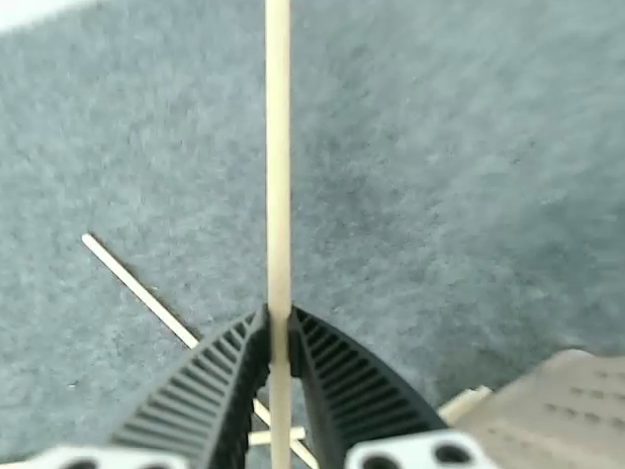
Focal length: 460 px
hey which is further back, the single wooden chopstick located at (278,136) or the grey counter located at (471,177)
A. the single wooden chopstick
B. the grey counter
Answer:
B
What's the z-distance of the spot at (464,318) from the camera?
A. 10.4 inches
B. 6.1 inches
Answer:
A
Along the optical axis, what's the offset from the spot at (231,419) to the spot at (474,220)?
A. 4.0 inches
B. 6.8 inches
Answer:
B
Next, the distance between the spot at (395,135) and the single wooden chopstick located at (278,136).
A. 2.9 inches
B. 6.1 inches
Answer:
B
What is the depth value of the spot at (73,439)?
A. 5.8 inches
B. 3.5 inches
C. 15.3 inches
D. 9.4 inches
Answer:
D
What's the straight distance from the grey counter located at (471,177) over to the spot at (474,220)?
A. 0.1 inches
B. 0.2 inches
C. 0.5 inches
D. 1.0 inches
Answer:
D
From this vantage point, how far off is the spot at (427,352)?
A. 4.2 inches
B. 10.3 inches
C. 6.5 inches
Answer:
B
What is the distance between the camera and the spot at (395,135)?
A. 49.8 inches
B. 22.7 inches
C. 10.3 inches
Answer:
C
